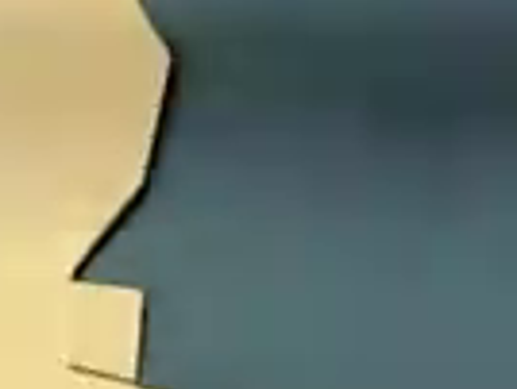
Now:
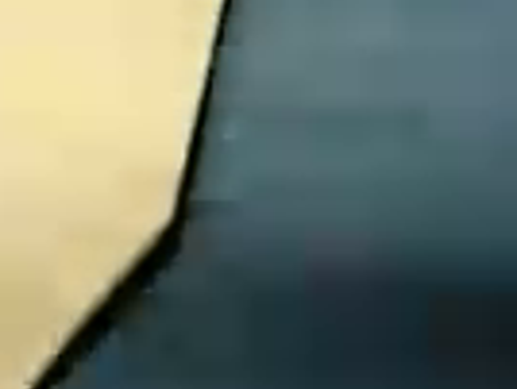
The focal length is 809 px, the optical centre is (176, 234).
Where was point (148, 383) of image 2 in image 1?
[137, 261]
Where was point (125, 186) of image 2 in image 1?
[121, 170]
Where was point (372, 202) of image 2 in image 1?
[232, 165]
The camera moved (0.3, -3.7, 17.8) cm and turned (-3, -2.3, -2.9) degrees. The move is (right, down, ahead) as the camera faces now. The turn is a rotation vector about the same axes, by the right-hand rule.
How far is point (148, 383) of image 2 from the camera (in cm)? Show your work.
In image 1: (137, 261)
Lens distortion: small
With the camera's turn undone = (137, 261) rotated by (3, 2.3, 2.9) degrees = (169, 217)
Disparity in y = 217 - 383 = -166 px
Pixels from centre = 217 - 234 = -17 px
Depth = (focal length * move down - pixels from centre * move ahead) / disparity = (809 * (-3.7) - (-17) * 17.8) / (-166) = (-2993.3 - (-302.6)) / (-166) = -2690.7 / (-166) = 16.2 cm
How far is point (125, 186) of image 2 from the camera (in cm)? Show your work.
In image 1: (121, 170)
Lens distortion: small
With the camera's turn undone = (121, 170) rotated by (3, 2.3, 2.9) degrees = (158, 125)
Disparity in y = 125 - 186 = -61 px
Pixels from centre = 125 - 234 = -109 px
Depth = (focal length * move down - pixels from centre * move ahead) / disparity = (809 * (-3.7) - (-109) * 17.8) / (-61) = (-2993.3 - (-1940.2)) / (-61) = -1053.1 / (-61) = 17.3 cm
